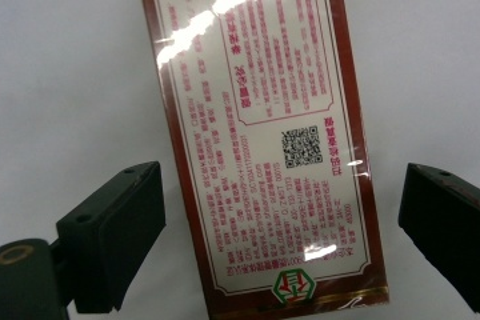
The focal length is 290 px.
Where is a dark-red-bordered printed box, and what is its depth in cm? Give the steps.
Location: (254, 56)
Endpoints: (178, 164), (363, 136)
Span in the image = √((363 − 178)² + (164 − 136)²) = 187 px
Actual span ≈ 5.7 cm
Depth = focal length × actual span ÷ span in the image = 290 × 5.7 ÷ 187 = 8.8 cm
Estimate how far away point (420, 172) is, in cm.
8.0
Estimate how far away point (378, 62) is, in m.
0.110
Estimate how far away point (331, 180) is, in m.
0.088
